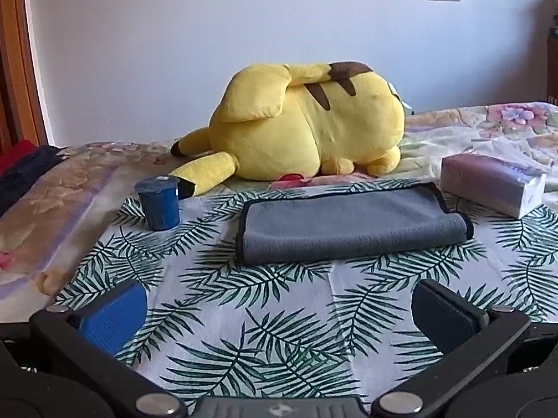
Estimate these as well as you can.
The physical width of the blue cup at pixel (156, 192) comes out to 50 millimetres.
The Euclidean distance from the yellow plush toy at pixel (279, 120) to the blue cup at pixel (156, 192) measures 270 millimetres.
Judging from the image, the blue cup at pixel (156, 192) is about 74 millimetres long.
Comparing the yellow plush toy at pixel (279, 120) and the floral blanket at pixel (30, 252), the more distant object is the yellow plush toy.
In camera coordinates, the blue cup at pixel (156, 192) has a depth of 530 millimetres.
